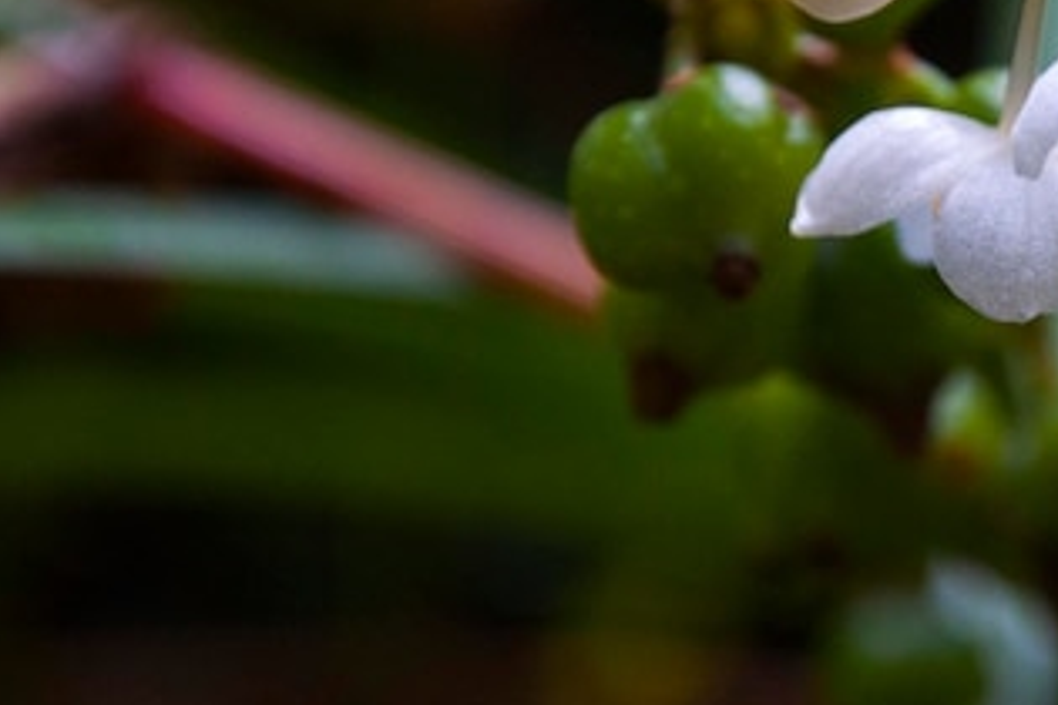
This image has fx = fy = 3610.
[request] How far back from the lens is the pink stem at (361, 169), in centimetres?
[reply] 20
